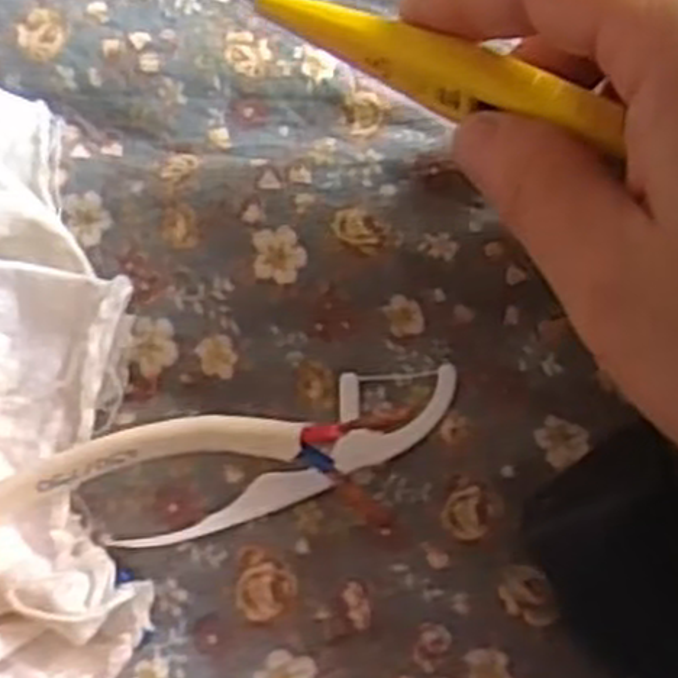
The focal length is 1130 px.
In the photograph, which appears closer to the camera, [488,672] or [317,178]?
[488,672]

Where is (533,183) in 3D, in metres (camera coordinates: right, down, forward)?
(0.037, -0.029, 0.210)

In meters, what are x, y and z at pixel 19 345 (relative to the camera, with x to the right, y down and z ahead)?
(-0.070, 0.001, 0.257)

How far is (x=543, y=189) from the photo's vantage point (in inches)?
8.16

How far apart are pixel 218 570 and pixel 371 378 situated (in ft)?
0.170

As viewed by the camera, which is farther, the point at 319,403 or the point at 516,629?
the point at 319,403

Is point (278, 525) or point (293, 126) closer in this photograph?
point (278, 525)

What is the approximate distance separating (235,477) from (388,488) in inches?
1.26

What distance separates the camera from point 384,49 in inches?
9.49

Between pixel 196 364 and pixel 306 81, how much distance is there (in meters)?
0.074

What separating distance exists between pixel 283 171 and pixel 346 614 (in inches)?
3.94

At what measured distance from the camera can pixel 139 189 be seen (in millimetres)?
261

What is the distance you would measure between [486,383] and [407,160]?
0.056m

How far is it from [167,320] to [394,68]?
75mm

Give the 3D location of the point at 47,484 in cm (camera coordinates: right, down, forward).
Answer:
(-5.8, 2.9, 23.3)

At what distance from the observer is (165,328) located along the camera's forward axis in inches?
10.09

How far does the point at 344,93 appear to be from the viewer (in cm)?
27.1

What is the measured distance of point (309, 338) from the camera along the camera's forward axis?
25.6 centimetres

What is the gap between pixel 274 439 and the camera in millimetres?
226

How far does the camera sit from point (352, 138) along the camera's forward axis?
0.882ft

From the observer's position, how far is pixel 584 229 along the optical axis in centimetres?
19.6
